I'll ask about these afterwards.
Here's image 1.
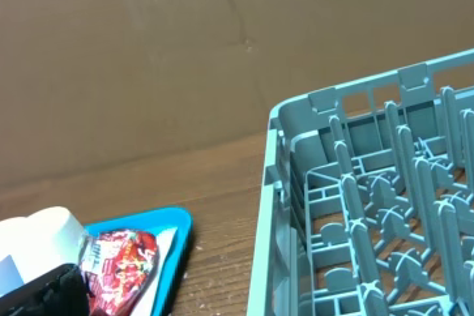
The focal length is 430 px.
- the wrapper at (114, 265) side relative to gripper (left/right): Left
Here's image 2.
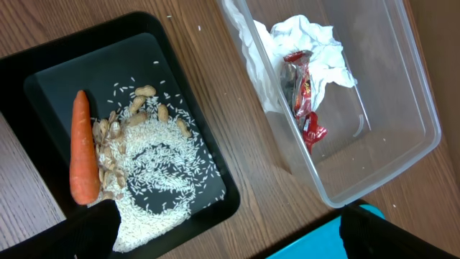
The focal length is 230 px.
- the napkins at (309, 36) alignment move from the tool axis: 11.0 centimetres right, then 4.7 centimetres up
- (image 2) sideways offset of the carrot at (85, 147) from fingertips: 17.0 centimetres left
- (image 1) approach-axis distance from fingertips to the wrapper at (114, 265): 22.6 centimetres
